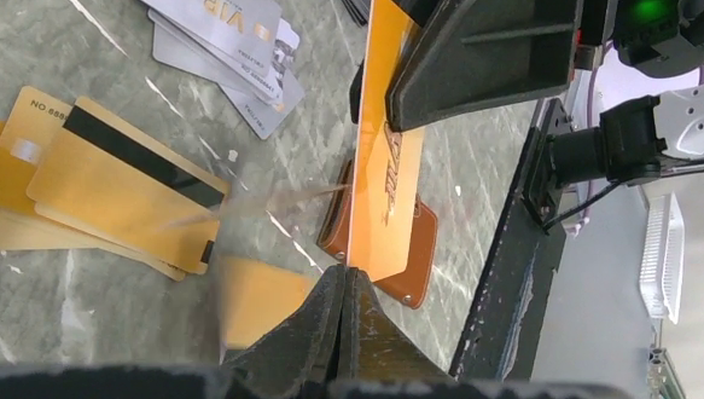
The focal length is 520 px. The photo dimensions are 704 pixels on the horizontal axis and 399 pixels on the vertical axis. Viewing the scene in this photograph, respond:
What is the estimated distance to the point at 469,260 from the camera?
18.86 inches

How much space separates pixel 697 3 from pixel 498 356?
1.104ft

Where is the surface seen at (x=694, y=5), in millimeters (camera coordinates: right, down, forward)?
(177, -100, 264)

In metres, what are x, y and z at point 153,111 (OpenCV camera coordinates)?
(-0.102, -0.045, 0.275)

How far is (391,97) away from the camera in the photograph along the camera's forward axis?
6.26 inches

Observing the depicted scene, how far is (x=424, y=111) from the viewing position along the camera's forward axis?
165 mm

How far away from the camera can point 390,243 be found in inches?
6.77

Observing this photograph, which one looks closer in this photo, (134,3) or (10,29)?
(10,29)

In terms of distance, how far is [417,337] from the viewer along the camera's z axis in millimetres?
404

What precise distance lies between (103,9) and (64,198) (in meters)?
0.10

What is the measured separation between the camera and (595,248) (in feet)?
2.42

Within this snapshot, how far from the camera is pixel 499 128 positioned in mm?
567

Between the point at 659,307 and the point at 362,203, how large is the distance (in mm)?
919

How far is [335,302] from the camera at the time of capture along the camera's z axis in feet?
0.37

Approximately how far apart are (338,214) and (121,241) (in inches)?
5.69

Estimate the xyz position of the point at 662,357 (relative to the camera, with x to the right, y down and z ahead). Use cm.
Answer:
(53.8, 27.3, 86.9)

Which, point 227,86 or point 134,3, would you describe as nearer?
point 134,3

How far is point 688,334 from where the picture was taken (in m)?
1.41

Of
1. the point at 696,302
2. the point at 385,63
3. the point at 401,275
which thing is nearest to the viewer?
the point at 385,63

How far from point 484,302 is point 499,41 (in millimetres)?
349

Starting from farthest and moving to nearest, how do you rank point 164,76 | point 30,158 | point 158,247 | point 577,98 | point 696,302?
1. point 696,302
2. point 577,98
3. point 164,76
4. point 158,247
5. point 30,158

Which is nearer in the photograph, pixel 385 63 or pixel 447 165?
pixel 385 63

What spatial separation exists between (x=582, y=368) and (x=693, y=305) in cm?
92.2
